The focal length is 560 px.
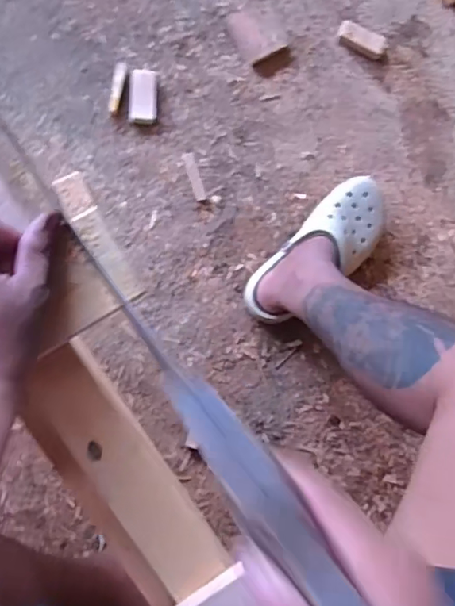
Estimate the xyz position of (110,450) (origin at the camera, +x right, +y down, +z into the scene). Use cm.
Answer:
(-9.3, 11.8, 44.4)

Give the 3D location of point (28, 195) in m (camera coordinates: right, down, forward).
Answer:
(-0.298, -0.161, 0.838)

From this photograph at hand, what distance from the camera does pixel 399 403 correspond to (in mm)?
531

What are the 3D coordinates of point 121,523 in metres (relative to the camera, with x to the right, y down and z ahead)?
(-0.085, 0.177, 0.444)

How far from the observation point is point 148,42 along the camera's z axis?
877 mm

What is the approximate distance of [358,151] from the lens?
36.59 inches

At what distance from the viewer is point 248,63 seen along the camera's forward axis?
0.903m

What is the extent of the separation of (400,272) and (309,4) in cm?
46.4

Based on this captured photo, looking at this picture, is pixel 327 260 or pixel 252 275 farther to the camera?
pixel 252 275

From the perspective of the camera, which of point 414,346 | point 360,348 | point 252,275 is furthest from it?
point 252,275

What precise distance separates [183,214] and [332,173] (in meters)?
0.257

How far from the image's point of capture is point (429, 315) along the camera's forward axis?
56.8 centimetres

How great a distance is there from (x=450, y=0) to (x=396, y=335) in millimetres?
700

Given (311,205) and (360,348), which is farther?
(311,205)

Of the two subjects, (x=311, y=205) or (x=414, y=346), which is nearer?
(x=414, y=346)

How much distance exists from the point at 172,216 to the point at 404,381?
0.465 m

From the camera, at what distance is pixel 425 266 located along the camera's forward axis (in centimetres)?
93.7

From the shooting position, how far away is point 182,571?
456 mm

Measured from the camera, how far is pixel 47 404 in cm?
44.3

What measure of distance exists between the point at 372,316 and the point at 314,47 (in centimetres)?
54.1

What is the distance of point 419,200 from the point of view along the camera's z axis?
939 millimetres

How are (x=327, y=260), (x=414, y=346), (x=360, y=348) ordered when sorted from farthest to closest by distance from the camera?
(x=327, y=260) → (x=360, y=348) → (x=414, y=346)

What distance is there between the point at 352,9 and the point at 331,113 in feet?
0.601
